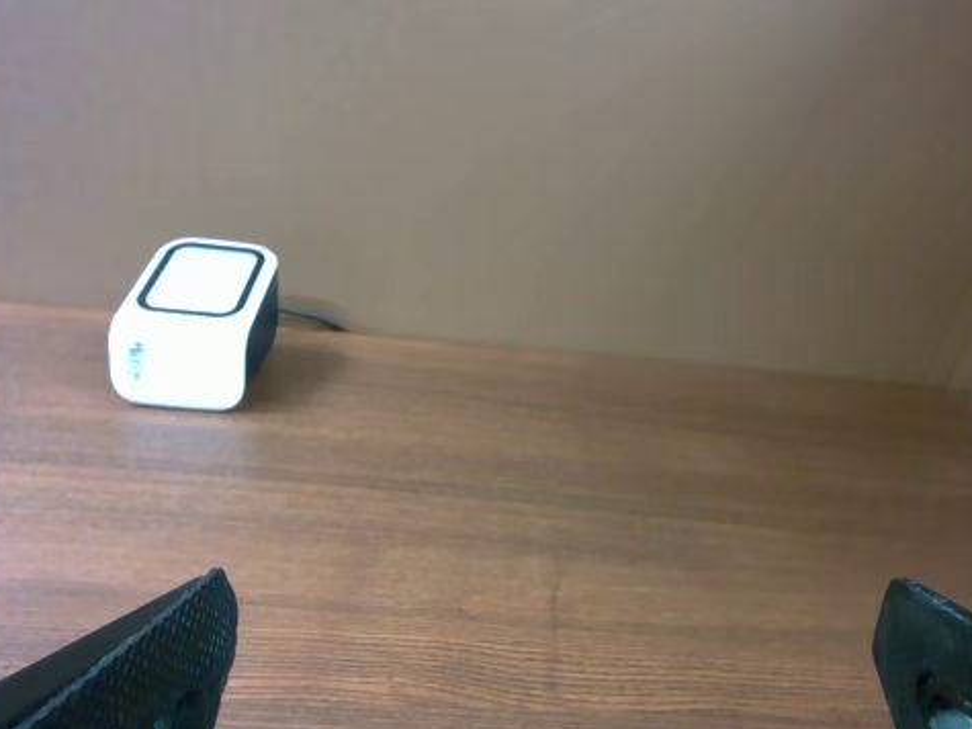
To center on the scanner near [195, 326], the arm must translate left.
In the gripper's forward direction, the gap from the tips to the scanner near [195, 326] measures 0.349 meters.
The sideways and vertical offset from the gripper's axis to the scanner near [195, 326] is 0.250 meters to the left and 0.092 meters down.
